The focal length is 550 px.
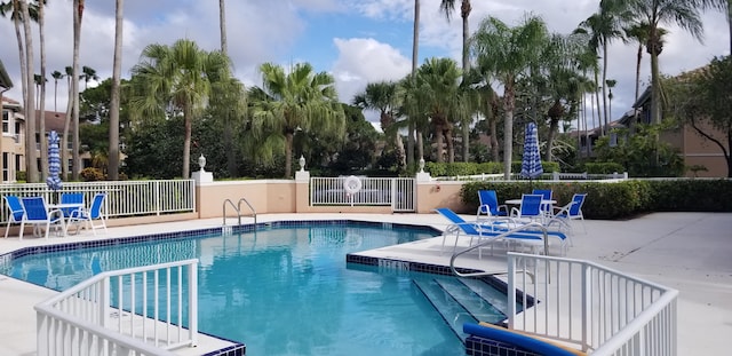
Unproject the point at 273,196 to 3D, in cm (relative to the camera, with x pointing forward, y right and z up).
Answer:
(1795, -300, -60)

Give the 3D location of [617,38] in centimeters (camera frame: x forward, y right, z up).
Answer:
(2970, 1352, 751)

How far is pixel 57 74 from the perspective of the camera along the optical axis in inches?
2527

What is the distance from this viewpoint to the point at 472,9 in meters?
28.1

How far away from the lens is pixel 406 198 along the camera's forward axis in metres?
17.7

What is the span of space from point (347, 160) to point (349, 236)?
20.7 metres

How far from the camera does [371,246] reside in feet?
38.0

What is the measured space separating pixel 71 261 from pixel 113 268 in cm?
118

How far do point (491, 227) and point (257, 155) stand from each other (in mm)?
12985

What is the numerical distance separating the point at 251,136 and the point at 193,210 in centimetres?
525

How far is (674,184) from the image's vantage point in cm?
1722

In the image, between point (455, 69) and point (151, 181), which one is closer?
point (151, 181)

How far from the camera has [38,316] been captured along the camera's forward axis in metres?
3.15

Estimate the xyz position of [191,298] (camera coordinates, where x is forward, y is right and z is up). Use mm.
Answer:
(4512, -1427, -982)

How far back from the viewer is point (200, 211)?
16078 millimetres

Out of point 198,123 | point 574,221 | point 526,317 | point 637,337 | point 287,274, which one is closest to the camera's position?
point 637,337

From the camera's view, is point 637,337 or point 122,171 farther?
point 122,171

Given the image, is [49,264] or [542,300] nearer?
[542,300]

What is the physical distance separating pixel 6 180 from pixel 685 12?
33.8 metres

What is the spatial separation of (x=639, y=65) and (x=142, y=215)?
125ft

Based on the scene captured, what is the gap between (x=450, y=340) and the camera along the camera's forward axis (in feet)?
18.0

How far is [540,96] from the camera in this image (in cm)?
3584

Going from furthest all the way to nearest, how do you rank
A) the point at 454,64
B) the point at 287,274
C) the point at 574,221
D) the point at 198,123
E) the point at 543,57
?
the point at 198,123
the point at 454,64
the point at 543,57
the point at 574,221
the point at 287,274
